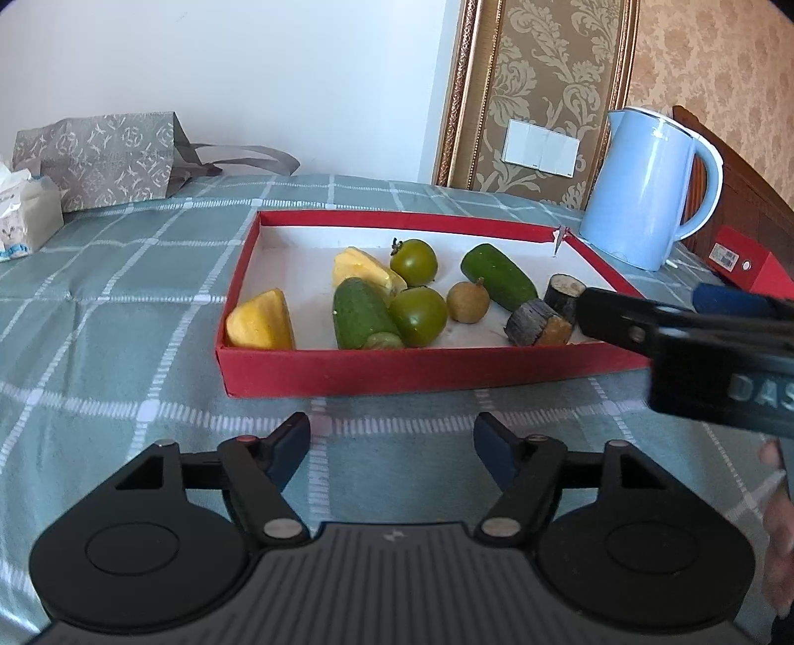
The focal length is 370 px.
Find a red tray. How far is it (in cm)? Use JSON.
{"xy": [291, 249], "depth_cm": 31.0}
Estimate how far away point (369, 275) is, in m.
0.242
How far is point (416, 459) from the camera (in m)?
0.165
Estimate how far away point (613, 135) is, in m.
0.431
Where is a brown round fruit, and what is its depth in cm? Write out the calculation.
Position in the image: (467, 301)
Endpoints: (464, 281), (472, 323)
Span in the image = sqrt((472 - 464)^2 + (323 - 281)^2) = 43 px
Real span ≈ 2.9 cm
Distance from the camera = focal length * real span / span in the image = 370 * 2.9 / 43 = 25.0 cm
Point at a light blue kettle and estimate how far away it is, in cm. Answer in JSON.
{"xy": [635, 207], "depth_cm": 42.7}
